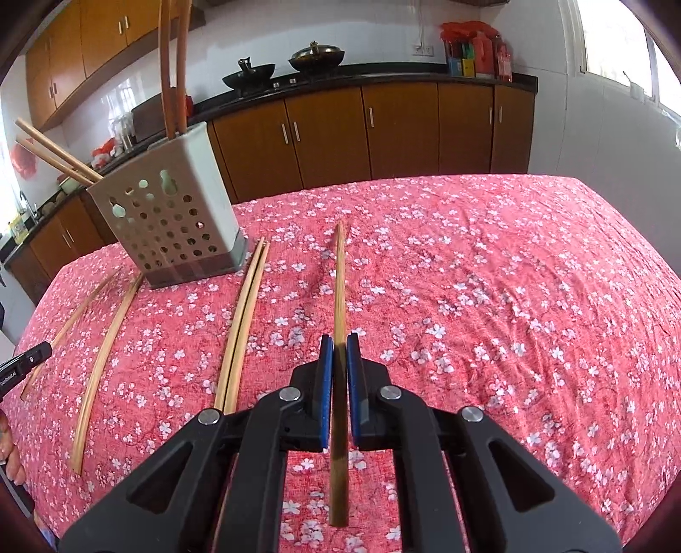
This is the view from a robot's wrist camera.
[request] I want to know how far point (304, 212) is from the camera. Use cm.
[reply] 31.8cm
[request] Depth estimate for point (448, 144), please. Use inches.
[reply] 50.7in
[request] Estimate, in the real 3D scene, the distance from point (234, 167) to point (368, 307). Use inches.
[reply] 52.5in
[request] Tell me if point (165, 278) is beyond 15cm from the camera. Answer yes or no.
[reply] Yes
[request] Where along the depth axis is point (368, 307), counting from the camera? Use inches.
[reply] 7.8in
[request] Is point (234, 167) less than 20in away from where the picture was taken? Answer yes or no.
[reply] No
